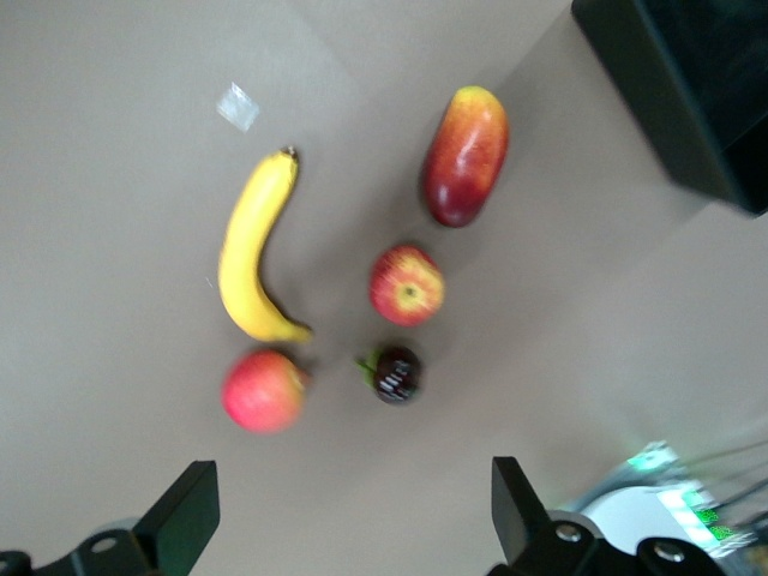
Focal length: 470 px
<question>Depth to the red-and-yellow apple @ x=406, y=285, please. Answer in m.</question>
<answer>0.418 m</answer>
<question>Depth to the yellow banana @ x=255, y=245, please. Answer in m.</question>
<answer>0.418 m</answer>
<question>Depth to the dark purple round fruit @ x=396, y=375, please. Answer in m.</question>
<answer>0.468 m</answer>
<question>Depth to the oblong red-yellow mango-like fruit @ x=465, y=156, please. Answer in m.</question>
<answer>0.389 m</answer>
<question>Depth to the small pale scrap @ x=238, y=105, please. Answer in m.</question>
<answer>0.402 m</answer>
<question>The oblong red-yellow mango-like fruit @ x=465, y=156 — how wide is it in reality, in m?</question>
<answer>0.063 m</answer>
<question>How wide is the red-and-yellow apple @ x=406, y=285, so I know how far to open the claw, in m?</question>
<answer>0.065 m</answer>
